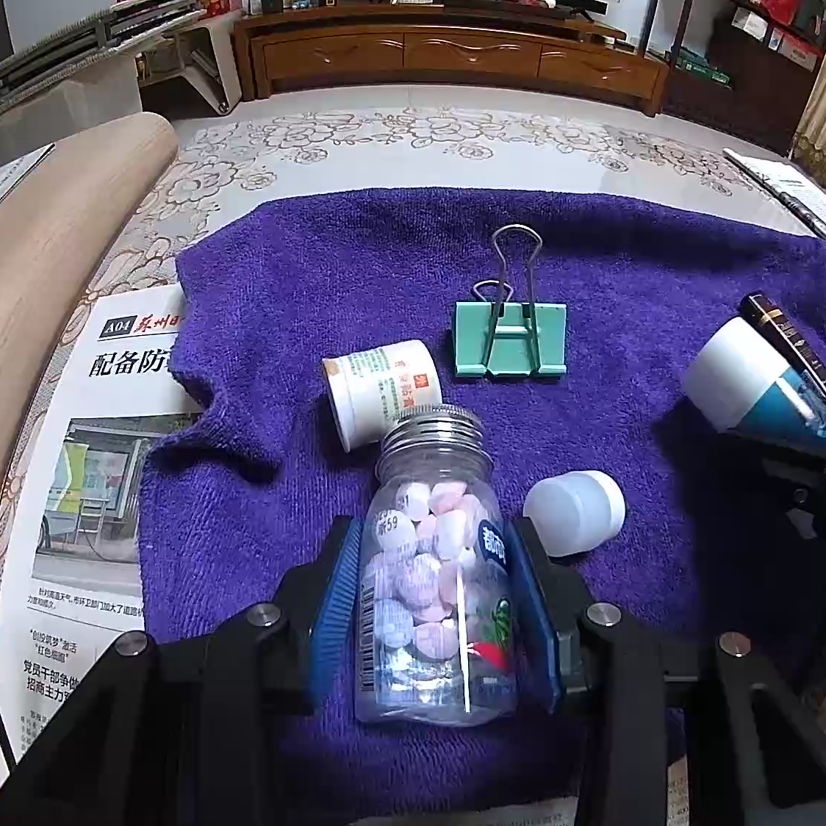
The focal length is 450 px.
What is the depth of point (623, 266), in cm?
20.3
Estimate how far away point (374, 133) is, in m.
0.294
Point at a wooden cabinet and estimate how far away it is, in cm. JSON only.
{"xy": [454, 51], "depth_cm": 136.6}
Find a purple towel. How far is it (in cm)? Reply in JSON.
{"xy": [623, 272], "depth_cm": 20.3}
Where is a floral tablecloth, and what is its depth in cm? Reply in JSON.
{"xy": [439, 139], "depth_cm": 28.9}
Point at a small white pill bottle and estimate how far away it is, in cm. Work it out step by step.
Position in the image: (382, 389)
Edges: (332, 406), (438, 382)
Size in the image = √((438 − 332)² + (406 − 382)²) = 109 px
Real size ≈ 3.1 cm
Distance = focal length × real size ÷ size in the image = 450 × 3.1 ÷ 109 = 12.8 cm
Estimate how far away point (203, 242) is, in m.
0.161
